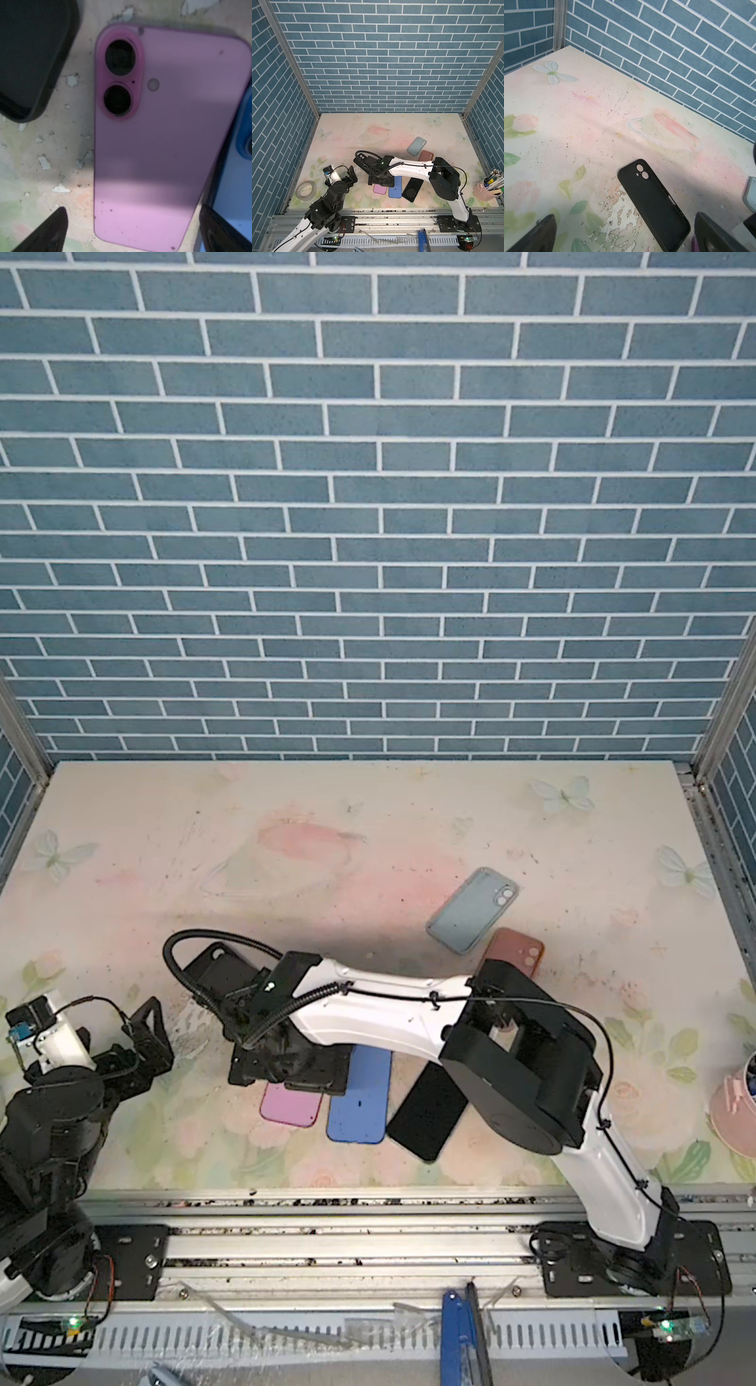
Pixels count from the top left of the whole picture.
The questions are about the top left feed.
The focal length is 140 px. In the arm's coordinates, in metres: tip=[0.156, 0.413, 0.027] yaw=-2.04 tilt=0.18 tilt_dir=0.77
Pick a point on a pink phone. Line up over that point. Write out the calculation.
Pink phone: at (166, 141)
Spot straight below the gripper: (131, 204)
Error right in the image: about 0.019 m
Error up in the image: about 0.048 m
Image right, in the arm's axes = (cos(yaw), sin(yaw)) = (cos(-2.04), sin(-2.04)) = (-0.452, -0.892)
Image up, in the arm's axes = (-sin(yaw), cos(yaw)) = (0.892, -0.452)
Move = error right * image right + error up * image up = 0.019 * (-0.452, -0.892) + 0.048 * (0.892, -0.452) = (0.034, -0.039) m
Goal = tip + move = (0.156, 0.413) + (0.034, -0.039) = (0.190, 0.374) m
Length of the move = sqrt(0.034^2 + (-0.039)^2) = 0.052 m
Lined up to begin with (within 0.02 m)? 0.052 >= 0.02, so no
